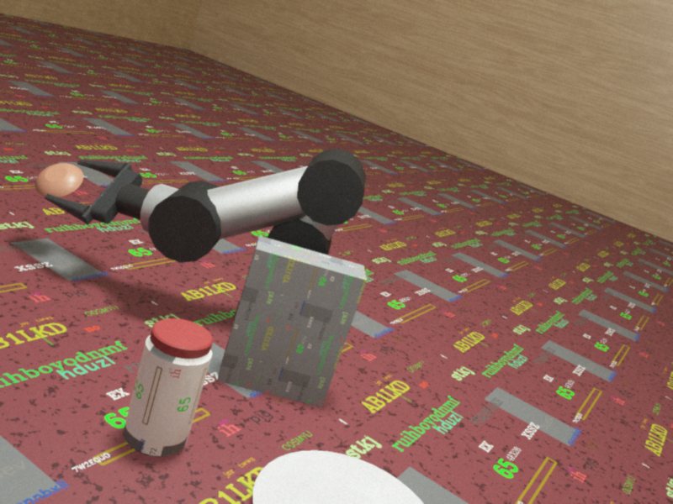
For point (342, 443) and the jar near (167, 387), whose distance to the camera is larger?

Point (342, 443)

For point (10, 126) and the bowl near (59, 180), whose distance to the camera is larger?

Point (10, 126)

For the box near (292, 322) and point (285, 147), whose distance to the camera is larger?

Point (285, 147)

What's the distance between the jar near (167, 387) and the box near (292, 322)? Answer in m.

~0.253 m

